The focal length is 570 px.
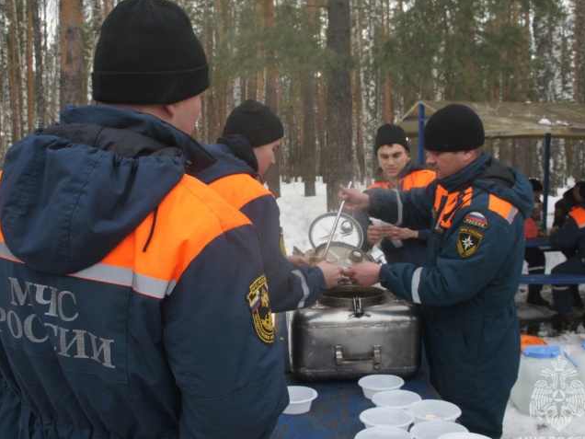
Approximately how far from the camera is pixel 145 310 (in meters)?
1.11

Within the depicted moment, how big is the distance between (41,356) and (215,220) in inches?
20.3

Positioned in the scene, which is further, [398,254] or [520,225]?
[398,254]

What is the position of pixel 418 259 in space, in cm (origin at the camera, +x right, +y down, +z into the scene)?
(96, 30, 436)

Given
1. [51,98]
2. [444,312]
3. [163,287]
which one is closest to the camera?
[163,287]

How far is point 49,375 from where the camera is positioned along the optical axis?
4.12 feet

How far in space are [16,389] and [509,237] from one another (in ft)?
6.88

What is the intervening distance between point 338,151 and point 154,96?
10.1 meters

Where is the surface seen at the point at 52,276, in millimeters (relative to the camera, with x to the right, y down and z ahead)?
(-497, 118, 1165)

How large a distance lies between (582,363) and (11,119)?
24340 millimetres

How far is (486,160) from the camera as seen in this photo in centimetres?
285

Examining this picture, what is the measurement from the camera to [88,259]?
1103 mm

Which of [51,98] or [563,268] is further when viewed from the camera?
[51,98]

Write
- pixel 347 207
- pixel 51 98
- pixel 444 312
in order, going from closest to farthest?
1. pixel 444 312
2. pixel 347 207
3. pixel 51 98

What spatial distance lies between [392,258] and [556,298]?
325cm

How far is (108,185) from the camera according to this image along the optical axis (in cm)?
110

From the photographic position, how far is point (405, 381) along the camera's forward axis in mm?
2601

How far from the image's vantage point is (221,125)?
2229 centimetres

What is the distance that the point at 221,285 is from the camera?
1.12 meters

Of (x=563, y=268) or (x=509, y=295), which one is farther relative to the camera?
(x=563, y=268)

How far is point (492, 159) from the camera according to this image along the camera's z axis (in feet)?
9.62

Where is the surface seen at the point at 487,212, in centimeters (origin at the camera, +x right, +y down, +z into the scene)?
(88, -3, 261)

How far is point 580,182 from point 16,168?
7.10 m
